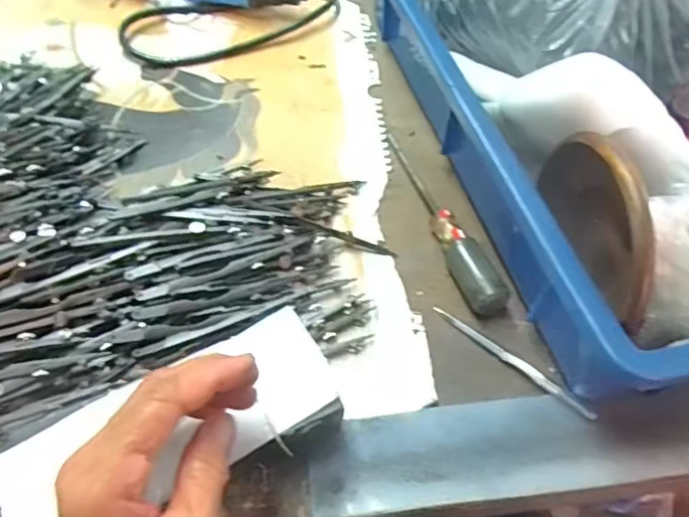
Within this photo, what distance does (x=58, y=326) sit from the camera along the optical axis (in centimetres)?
31.9

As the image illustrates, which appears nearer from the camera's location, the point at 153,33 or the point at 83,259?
the point at 83,259

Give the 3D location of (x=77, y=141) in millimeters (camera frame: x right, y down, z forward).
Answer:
(-193, -85, 410)

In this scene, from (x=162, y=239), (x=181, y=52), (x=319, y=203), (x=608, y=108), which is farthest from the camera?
(x=181, y=52)

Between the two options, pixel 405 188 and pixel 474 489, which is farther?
pixel 405 188

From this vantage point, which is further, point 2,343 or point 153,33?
point 153,33

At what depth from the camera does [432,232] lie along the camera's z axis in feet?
1.327

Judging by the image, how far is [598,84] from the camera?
30.5 cm

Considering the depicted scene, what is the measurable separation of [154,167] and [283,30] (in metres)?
0.190

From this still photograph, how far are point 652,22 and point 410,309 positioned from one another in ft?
0.768

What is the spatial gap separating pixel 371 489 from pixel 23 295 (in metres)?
0.219

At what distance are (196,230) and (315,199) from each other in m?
0.091

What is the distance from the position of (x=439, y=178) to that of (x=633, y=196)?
17.7 cm

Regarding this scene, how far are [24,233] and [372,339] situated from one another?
0.709 ft

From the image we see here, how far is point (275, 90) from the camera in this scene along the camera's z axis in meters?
0.482

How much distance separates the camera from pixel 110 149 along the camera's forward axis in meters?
0.428

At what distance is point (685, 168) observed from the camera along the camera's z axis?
1.040ft

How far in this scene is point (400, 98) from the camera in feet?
1.593

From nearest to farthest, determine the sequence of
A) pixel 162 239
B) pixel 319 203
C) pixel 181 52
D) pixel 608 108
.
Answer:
1. pixel 608 108
2. pixel 162 239
3. pixel 319 203
4. pixel 181 52

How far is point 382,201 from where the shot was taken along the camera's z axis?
42.2 cm

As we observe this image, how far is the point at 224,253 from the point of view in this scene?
0.357m

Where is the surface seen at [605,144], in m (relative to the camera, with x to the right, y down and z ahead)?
(0.130, -0.057, 0.292)

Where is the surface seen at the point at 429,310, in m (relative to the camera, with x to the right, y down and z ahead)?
(0.055, 0.033, 0.374)
